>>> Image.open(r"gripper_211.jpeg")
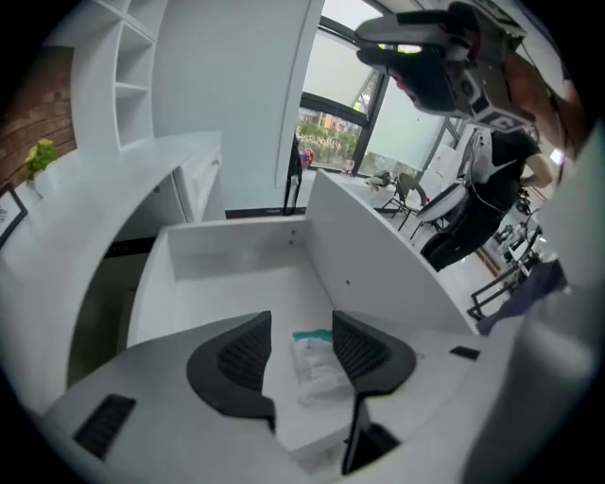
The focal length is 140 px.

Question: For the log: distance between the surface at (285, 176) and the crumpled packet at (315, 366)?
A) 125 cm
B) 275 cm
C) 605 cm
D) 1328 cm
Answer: A

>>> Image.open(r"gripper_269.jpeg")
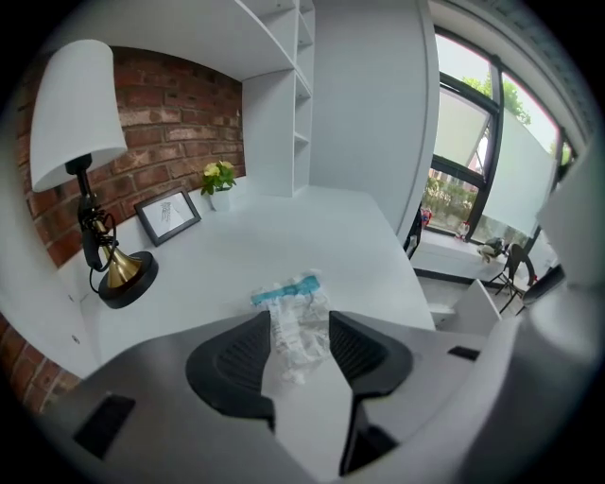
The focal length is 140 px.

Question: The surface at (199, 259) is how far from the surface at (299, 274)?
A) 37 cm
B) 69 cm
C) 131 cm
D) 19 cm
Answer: D

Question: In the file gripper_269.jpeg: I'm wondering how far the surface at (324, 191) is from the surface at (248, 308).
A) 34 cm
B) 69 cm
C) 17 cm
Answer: B

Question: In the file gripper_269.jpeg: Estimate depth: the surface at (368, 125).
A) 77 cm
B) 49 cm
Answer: A

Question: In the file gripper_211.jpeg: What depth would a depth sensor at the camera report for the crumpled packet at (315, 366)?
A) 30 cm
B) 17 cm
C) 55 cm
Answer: B

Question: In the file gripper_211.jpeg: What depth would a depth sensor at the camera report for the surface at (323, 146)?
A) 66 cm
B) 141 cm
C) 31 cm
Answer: B

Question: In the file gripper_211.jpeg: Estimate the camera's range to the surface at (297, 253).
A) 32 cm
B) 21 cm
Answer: A

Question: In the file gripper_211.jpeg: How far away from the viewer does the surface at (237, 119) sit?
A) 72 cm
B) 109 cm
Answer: A

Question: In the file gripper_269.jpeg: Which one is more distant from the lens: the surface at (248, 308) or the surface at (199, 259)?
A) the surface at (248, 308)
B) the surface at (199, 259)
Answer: B

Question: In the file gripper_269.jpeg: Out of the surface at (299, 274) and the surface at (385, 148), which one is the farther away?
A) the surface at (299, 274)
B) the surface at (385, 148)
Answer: B

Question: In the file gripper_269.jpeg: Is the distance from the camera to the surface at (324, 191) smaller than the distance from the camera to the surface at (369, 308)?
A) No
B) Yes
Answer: A

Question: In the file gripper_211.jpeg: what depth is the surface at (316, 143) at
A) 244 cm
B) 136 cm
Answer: B

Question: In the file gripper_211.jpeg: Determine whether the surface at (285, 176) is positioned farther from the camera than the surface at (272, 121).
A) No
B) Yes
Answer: B

